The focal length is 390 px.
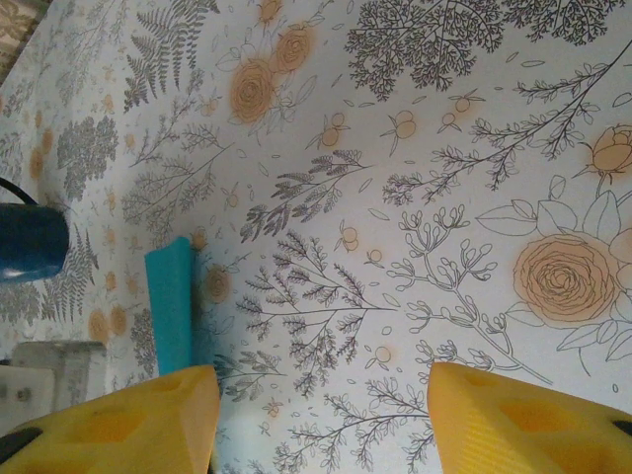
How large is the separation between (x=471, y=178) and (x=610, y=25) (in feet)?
0.261

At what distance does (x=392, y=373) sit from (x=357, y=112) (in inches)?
5.84

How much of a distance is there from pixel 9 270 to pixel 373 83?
39.9 cm

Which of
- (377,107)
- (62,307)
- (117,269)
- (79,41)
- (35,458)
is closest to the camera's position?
(35,458)

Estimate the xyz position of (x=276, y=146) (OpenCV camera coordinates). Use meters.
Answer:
(-0.028, -0.060, 0.256)

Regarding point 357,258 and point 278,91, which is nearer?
point 357,258

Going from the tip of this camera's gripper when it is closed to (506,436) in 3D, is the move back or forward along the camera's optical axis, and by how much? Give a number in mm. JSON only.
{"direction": "back", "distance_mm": 34}

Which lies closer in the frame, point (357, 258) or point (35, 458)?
point (35, 458)

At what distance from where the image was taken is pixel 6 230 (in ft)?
1.237

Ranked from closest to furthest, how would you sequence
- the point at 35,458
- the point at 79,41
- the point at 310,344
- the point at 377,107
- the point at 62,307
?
1. the point at 35,458
2. the point at 377,107
3. the point at 310,344
4. the point at 79,41
5. the point at 62,307

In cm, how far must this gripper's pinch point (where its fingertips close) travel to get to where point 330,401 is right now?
15.5

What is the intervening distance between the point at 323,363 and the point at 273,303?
0.052m

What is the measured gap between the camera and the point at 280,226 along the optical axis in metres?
0.254

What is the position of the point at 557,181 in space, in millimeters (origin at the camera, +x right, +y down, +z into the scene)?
(104, -24, 167)

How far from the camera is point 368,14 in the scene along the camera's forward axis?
0.217 metres

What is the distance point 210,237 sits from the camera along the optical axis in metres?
0.293

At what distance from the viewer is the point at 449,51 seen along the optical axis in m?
0.192

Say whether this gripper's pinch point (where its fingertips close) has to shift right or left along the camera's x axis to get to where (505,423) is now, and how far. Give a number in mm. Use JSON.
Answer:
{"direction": "right", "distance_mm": 30}

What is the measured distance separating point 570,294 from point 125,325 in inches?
13.97

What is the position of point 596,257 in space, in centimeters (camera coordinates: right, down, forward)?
(11.6, 0.9, 15.9)

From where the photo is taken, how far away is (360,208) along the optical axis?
0.221 metres

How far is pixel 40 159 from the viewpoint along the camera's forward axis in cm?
46.6

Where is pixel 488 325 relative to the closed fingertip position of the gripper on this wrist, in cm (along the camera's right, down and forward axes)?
(8.0, 0.7, 9.0)

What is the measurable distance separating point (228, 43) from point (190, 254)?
0.529 ft

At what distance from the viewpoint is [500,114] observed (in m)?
0.180

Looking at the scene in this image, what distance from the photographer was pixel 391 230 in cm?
21.1

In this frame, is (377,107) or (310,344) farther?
(310,344)
